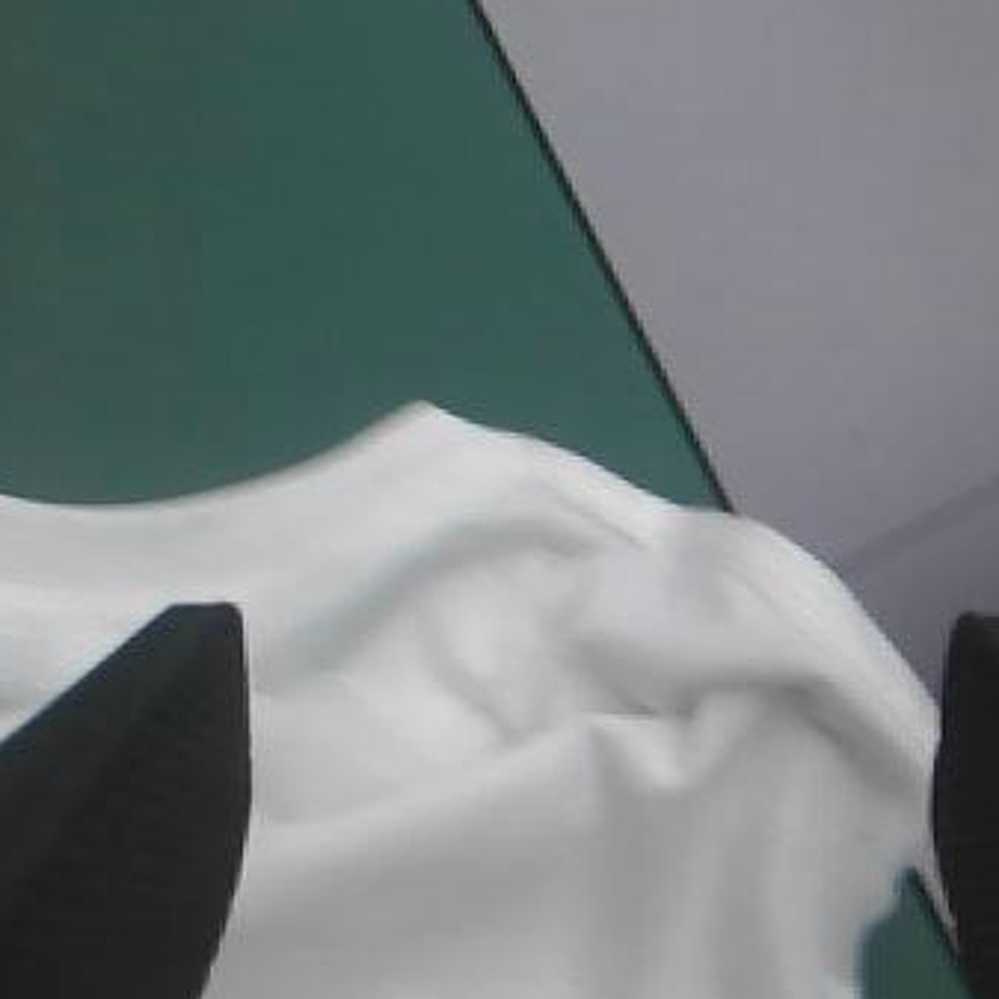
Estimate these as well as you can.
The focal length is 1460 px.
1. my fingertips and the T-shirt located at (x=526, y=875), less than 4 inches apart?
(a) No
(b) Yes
(a) No
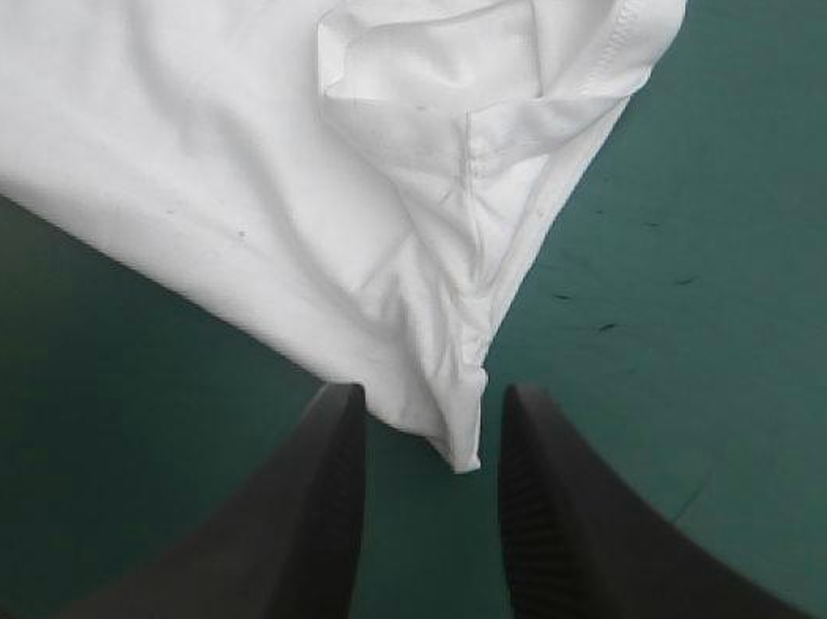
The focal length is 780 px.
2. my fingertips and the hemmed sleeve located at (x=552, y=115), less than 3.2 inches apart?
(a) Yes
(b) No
(b) No
